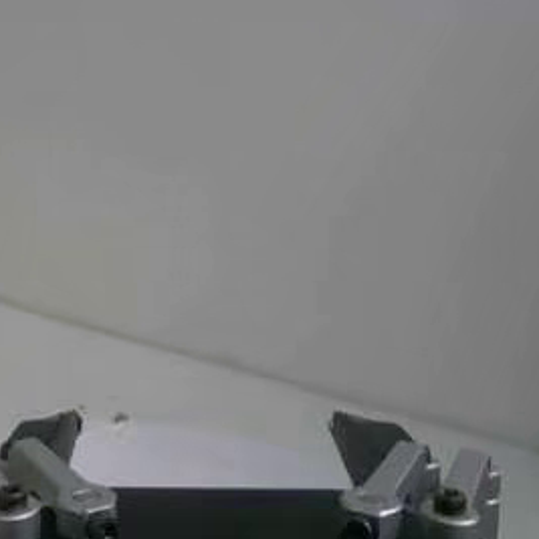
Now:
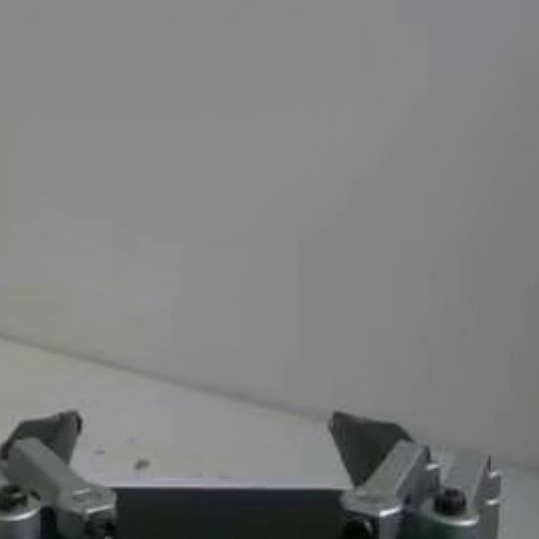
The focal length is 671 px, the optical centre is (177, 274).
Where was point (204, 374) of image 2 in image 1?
[193, 341]
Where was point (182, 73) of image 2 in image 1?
[176, 39]
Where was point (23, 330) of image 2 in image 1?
[15, 294]
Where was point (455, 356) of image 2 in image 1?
[443, 327]
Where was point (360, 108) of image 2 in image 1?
[351, 74]
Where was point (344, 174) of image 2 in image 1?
[334, 141]
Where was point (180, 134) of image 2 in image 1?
[173, 100]
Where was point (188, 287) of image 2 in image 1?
[178, 254]
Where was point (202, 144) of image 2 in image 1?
[194, 110]
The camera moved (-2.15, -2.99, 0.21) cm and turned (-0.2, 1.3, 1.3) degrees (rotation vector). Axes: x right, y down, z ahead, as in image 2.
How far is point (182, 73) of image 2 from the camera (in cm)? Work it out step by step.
Same point in image 1: (176, 39)
Lens distortion: small
With the camera's turn undone = (176, 39) rotated by (0.2, -1.3, -1.3) degrees = (155, 37)
Disparity in y = 37 - 73 = -36 px
Pixels from centre = 37 - 274 = -237 px
Depth = (focal length * move down - pixels from centre * move ahead) / disparity = (671 * (-2.99) - (-237) * 0.21) / (-36) = (-2006.29 - (-49.77)) / (-36) = -1956.52 / (-36) = 54.3 cm
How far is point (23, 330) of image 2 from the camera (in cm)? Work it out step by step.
Same point in image 1: (15, 294)
Lens distortion: small
With the camera's turn undone = (15, 294) rotated by (0.2, -1.3, -1.3) degrees = (-1, 296)
Disparity in y = 296 - 330 = -34 px
Pixels from centre = 296 - 274 = 22 px
Depth = (focal length * move down - pixels from centre * move ahead) / disparity = (671 * (-2.99) - 22 * 0.21) / (-34) = (-2006.29 - 4.62) / (-34) = -2010.91 / (-34) = 59.1 cm
